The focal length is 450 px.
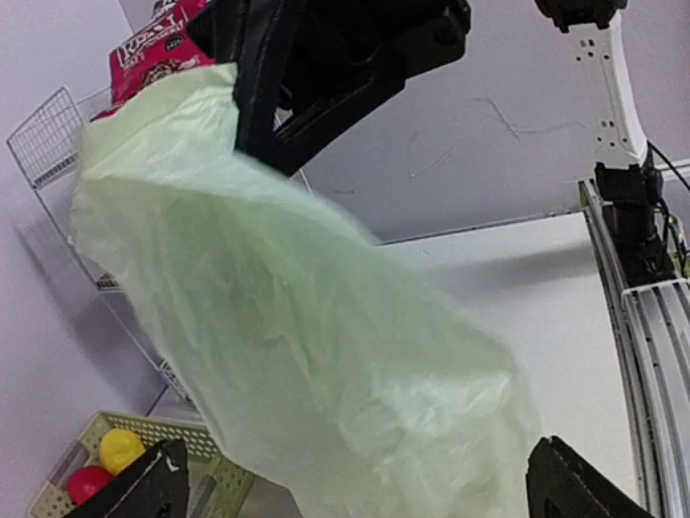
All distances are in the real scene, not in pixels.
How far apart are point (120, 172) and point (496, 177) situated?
29.90 inches

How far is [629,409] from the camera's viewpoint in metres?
0.390

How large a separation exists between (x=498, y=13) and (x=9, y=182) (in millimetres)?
803

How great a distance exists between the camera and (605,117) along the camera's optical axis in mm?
445

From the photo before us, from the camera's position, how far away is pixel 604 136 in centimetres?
46.4

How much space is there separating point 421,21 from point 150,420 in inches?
23.05

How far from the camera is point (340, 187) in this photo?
2.880ft

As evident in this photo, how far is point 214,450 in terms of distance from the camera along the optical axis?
20.59 inches

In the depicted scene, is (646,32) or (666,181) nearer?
(646,32)

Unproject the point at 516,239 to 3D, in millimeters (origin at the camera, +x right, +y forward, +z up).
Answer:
(288, 721, 31)

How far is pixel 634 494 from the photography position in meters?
0.317

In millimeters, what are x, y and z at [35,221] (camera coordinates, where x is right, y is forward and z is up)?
(-481, 588, 53)

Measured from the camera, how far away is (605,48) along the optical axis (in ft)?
1.260

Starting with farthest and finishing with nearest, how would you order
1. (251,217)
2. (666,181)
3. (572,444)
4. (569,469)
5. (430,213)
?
(430,213)
(666,181)
(572,444)
(251,217)
(569,469)

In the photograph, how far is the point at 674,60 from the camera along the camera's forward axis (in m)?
0.554

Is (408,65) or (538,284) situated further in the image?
(538,284)

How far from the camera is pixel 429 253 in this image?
0.793m

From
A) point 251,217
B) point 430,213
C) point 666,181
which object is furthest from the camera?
point 430,213

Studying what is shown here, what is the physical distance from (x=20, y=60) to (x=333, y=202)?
2.129 ft

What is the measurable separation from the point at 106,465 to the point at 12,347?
0.217 meters

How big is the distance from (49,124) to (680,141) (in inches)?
42.40

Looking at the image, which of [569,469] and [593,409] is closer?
[569,469]

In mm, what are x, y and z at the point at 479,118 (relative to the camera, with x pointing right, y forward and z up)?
(230, 723, 238)
